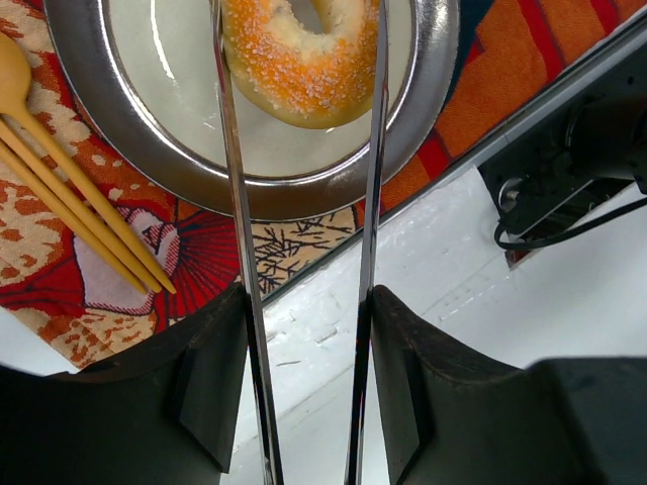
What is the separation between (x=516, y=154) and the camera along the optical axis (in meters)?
0.311

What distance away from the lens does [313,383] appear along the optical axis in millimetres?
320

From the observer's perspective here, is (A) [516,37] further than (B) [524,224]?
No

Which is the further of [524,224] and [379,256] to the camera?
[524,224]

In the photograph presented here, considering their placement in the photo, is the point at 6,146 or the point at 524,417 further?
the point at 6,146

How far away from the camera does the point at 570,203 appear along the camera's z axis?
0.347 meters

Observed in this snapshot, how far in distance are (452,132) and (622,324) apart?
310 millimetres

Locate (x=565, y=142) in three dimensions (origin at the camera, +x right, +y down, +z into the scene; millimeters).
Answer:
(193, -85, 316)

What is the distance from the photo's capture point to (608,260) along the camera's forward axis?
38.6 centimetres

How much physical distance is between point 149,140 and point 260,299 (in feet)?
0.414

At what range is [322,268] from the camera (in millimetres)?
295

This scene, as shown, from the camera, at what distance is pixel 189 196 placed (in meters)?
0.223

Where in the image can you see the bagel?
(298,61)

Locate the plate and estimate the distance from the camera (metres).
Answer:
[131, 121], 0.208 metres

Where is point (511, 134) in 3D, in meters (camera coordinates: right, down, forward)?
(0.144, -0.088, 0.306)

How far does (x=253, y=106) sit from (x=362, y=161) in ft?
0.246

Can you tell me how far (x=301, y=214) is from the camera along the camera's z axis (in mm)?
250

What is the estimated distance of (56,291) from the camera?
24.0 centimetres

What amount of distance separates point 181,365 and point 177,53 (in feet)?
0.654
